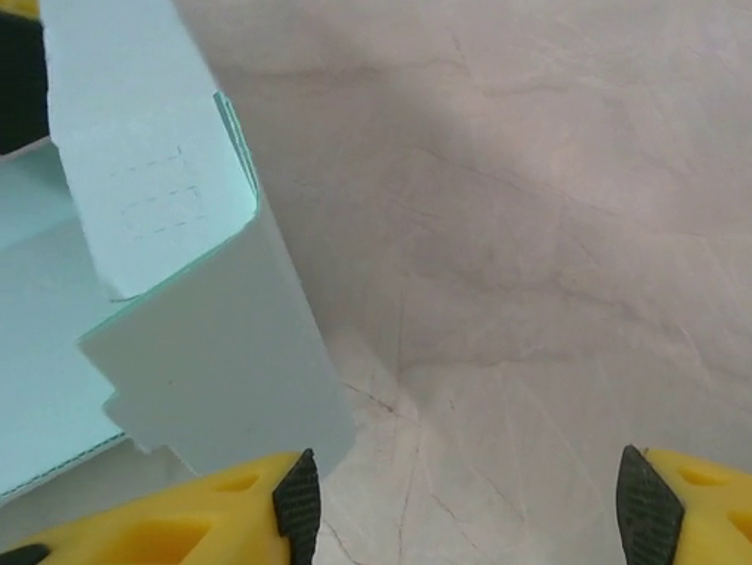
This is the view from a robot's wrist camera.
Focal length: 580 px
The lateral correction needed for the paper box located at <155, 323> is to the left.
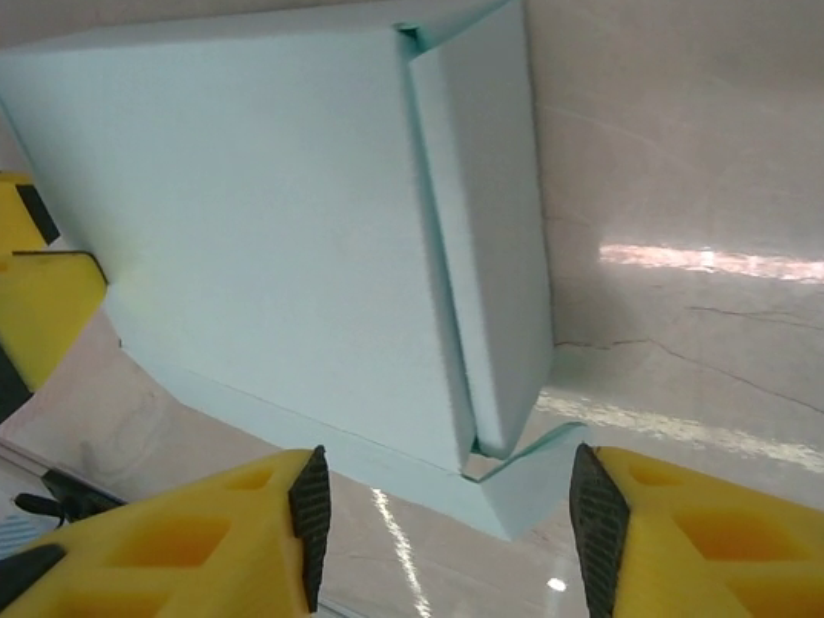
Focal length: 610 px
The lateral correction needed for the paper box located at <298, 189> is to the left.
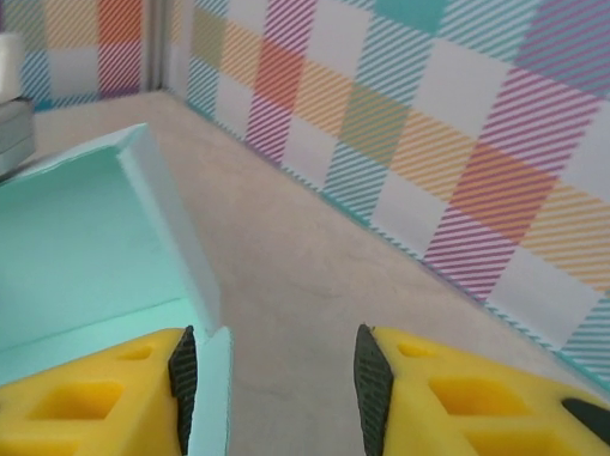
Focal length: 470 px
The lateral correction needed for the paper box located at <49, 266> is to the left.
